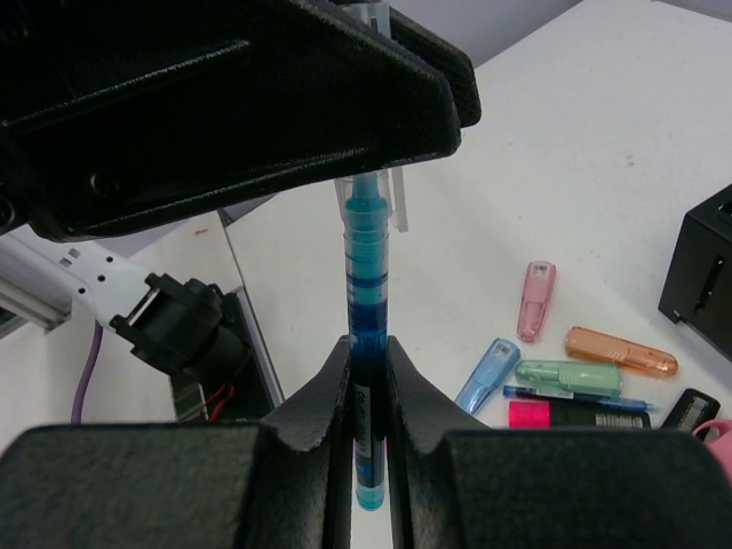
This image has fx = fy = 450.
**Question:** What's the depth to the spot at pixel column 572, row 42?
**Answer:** Around 641 millimeters

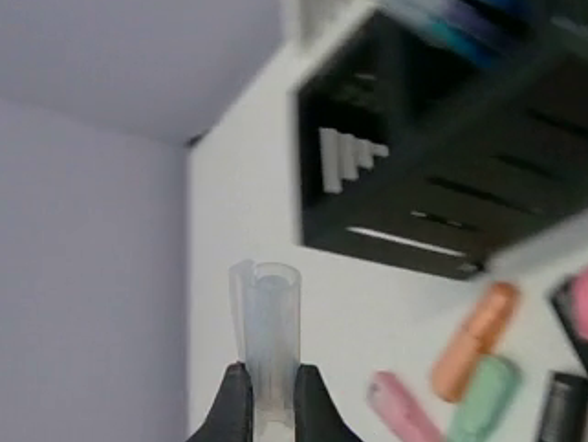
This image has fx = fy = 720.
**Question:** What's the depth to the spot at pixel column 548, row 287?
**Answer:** Around 436 millimeters

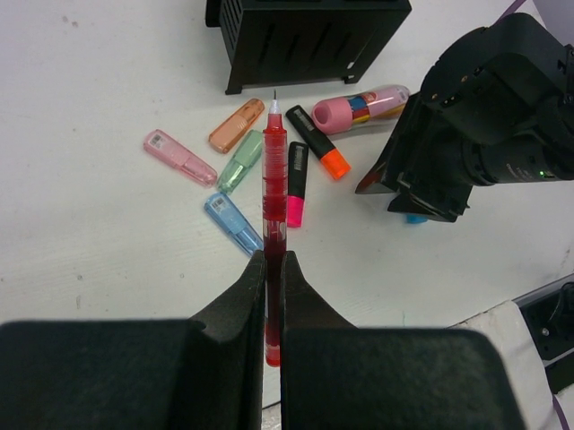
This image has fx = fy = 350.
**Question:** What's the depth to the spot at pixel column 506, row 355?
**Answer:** Around 430 millimeters

